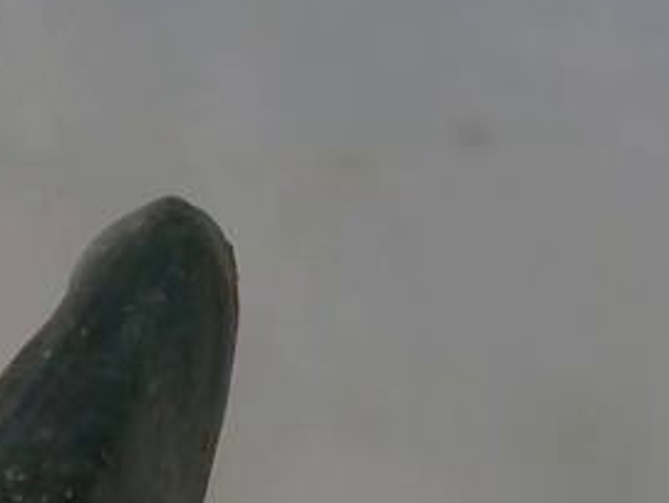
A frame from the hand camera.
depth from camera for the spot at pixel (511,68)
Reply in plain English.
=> Measured from the camera, the spot at pixel (511,68) is 47.2 cm away.
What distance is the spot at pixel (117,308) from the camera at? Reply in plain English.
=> The spot at pixel (117,308) has a depth from the camera of 8.0 cm.
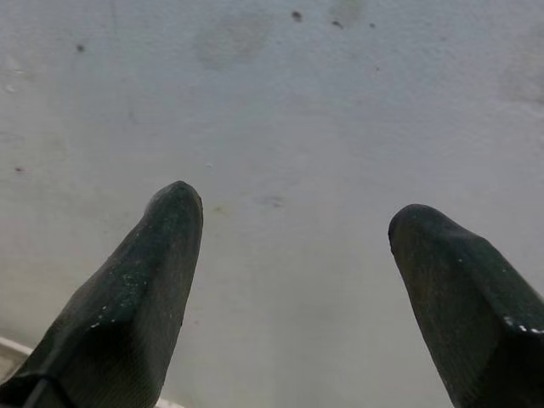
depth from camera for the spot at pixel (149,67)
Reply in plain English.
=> Measured from the camera, the spot at pixel (149,67) is 34.8 cm away.
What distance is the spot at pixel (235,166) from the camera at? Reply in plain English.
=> The spot at pixel (235,166) has a depth from the camera of 37.6 cm.
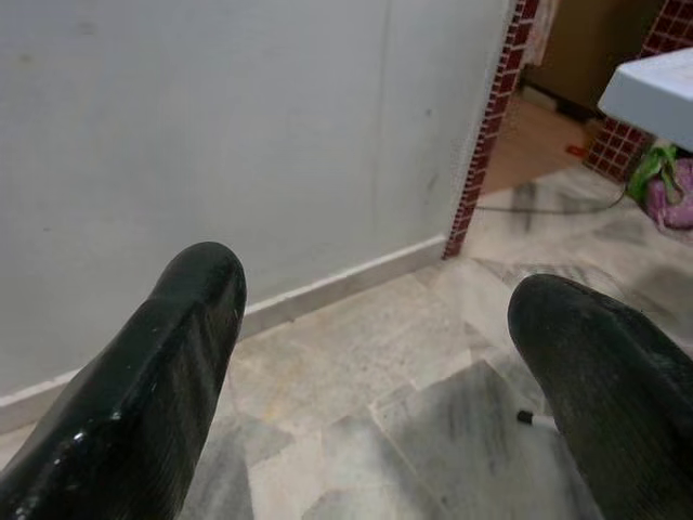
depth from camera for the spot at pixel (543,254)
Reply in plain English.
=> Measured from the camera, the spot at pixel (543,254) is 139.7 cm away.
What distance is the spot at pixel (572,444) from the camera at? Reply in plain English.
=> The spot at pixel (572,444) has a depth from the camera of 8.0 cm.
